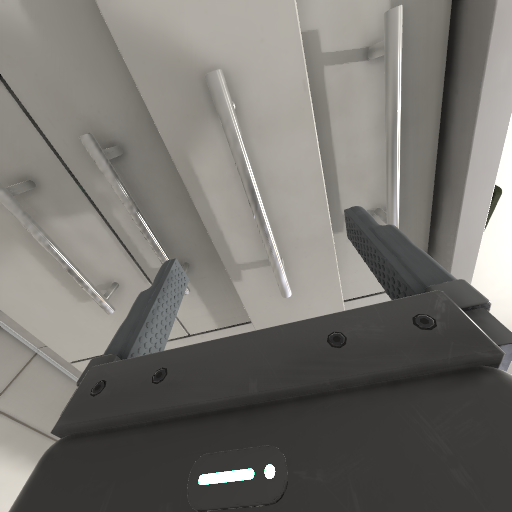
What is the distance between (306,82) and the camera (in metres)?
0.18

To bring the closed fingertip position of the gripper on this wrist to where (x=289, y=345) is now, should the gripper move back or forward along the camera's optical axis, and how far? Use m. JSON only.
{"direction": "back", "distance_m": 0.092}

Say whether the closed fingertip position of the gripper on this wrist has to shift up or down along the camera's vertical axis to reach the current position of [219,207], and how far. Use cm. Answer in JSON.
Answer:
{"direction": "up", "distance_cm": 4.4}

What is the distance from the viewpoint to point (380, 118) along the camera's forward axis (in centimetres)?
24.0

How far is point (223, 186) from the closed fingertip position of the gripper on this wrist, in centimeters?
10.2

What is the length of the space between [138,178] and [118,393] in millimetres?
261

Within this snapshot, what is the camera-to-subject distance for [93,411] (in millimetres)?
64

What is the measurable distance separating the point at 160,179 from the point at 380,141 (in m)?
0.25

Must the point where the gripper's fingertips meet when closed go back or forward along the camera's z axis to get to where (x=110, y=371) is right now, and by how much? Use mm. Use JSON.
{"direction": "back", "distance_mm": 80}

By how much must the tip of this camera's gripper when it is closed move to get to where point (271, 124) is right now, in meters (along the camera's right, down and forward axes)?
(0.011, -0.106, 0.045)

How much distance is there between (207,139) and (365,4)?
0.564 ft

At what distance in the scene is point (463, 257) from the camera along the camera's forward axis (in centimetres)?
28.7

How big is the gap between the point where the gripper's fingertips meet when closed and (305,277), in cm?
15.2

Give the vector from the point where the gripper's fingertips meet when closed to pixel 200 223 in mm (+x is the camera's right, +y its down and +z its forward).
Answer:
(-74, -36, 149)

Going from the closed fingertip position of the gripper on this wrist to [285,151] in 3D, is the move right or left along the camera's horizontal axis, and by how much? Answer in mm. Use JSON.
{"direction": "right", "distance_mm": 24}

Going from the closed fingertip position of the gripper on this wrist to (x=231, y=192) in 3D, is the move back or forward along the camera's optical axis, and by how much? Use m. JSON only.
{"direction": "forward", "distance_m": 0.077}

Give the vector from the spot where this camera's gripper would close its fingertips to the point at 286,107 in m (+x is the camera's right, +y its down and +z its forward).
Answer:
(0.023, -0.117, 0.039)

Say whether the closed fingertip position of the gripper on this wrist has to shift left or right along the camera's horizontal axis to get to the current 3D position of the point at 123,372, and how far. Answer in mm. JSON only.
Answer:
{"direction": "left", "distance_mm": 43}

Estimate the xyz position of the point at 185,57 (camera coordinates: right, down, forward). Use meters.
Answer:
(-0.053, -0.148, 0.175)

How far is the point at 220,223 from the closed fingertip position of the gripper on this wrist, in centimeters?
10.7
